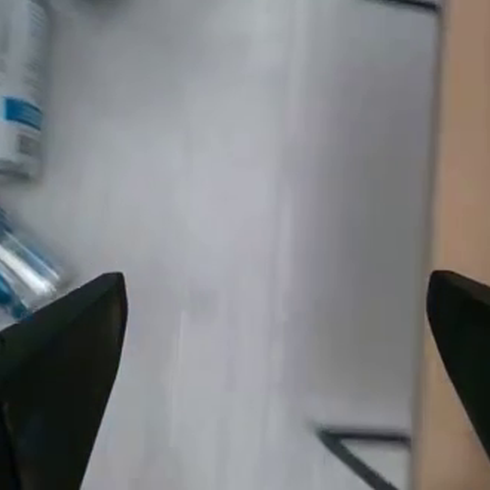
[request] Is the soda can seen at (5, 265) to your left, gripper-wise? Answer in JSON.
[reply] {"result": true}
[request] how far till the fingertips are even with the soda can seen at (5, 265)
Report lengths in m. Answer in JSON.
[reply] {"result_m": 0.199}
